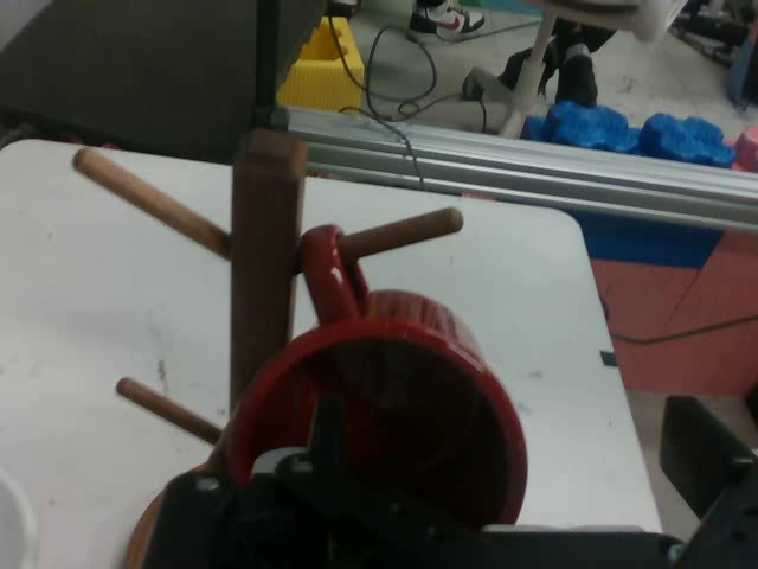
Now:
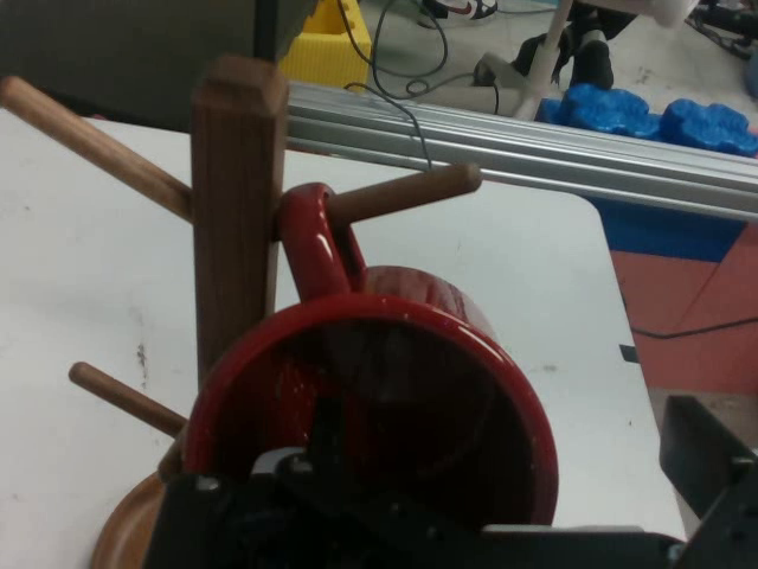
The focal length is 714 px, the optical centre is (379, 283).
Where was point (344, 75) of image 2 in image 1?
[339, 99]
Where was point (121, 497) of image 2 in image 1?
[148, 498]
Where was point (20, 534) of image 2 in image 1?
[58, 533]
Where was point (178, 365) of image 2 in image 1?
[194, 378]
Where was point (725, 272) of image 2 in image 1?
[706, 277]
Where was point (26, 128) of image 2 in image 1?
[44, 159]
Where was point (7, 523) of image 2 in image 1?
[46, 524]
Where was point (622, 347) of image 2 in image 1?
[602, 353]
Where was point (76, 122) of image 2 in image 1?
[139, 186]
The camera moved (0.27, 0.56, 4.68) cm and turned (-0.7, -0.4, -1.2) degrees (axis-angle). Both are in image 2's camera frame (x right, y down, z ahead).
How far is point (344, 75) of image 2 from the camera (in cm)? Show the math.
Match in image 1: (339, 99)
Lens distortion: small
Without the rotation = (339, 99) rotated by (0.7, 0.4, 1.2) degrees = (348, 89)
Disparity in y = 89 - 75 = 14 px
Pixels from centre = 89 - 283 = -194 px
Depth = (focal length * move down - pixels from centre * move ahead) / disparity = (714 * 0.56 - (-194) * 4.68) / 14 = (399.84 - (-907.92)) / 14 = 1307.76 / 14 = 93.4 cm
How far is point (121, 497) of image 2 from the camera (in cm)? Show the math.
Match in image 1: (148, 498)
Lens distortion: small
Without the rotation = (148, 498) rotated by (0.7, 0.4, 1.2) degrees = (150, 483)
Disparity in x = 150 - 121 = 29 px
Pixels from centre = 150 - 379 = -229 px
Depth = (focal length * move right - pixels from centre * move ahead) / disparity = (714 * 0.27 - (-229) * 4.68) / 29 = (192.78 - (-1071.72)) / 29 = 1264.5 / 29 = 43.6 cm
